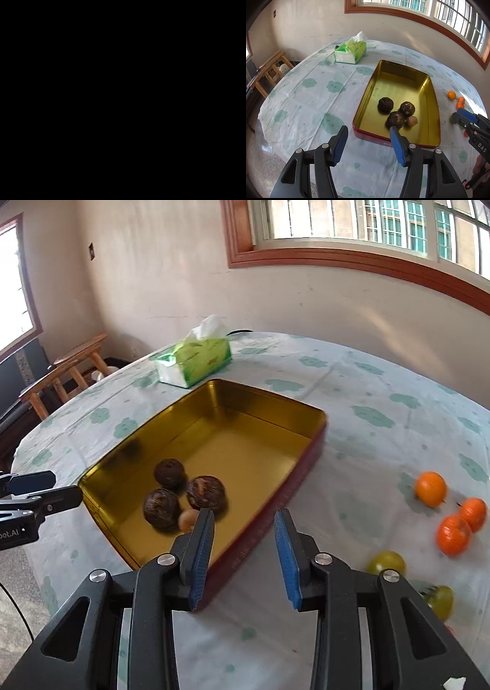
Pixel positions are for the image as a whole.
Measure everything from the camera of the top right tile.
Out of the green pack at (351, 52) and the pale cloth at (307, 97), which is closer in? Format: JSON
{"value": "pale cloth"}
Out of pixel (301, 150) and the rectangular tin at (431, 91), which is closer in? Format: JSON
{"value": "pixel (301, 150)"}
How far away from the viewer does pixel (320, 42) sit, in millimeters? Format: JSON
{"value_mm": 878}
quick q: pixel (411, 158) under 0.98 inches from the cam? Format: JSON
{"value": false}
